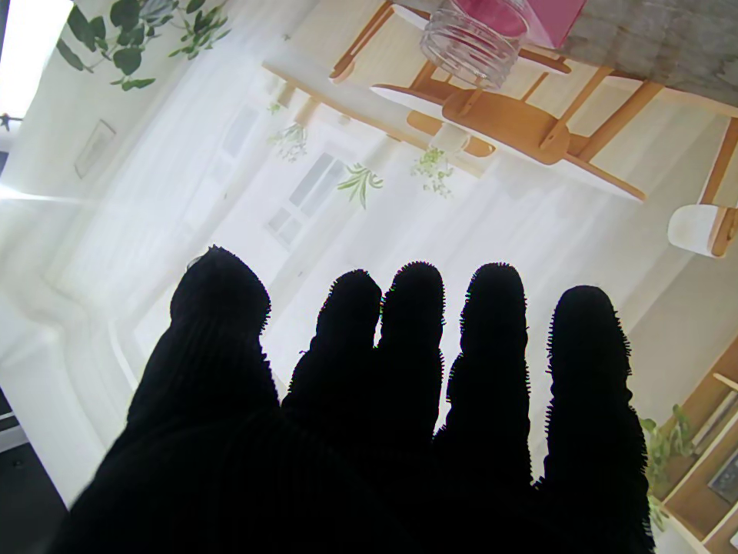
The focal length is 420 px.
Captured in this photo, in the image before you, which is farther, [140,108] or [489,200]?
[140,108]

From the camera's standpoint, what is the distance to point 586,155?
444 millimetres

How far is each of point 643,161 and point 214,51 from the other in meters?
0.784

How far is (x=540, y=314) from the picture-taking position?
1.375 ft

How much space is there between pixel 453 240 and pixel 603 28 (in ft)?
0.814

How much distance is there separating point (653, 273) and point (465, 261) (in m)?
0.182

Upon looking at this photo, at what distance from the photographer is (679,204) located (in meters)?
0.390

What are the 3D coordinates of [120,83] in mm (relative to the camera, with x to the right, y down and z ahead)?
(-549, -427, 950)

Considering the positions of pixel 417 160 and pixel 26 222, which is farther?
pixel 26 222

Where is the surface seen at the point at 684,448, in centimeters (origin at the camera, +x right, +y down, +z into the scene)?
(26.0, 14.1, 33.2)

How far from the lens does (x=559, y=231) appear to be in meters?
0.435

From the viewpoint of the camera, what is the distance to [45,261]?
948 millimetres

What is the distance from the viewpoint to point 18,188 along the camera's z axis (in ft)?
3.354

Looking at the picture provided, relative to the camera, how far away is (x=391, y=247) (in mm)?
528

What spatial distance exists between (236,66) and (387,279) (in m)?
0.547

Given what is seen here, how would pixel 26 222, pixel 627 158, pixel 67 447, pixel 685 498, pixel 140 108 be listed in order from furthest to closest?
pixel 26 222, pixel 140 108, pixel 67 447, pixel 627 158, pixel 685 498

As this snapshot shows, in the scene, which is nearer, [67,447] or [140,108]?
[67,447]

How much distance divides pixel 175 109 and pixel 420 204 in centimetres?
59.9

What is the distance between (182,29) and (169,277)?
0.543 metres

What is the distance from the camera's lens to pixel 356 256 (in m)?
0.553

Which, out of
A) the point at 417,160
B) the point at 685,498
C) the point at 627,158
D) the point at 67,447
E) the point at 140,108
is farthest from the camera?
the point at 140,108

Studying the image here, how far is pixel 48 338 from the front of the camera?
36.41 inches

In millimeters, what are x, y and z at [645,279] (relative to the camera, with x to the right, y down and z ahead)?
(259, 2, 383)
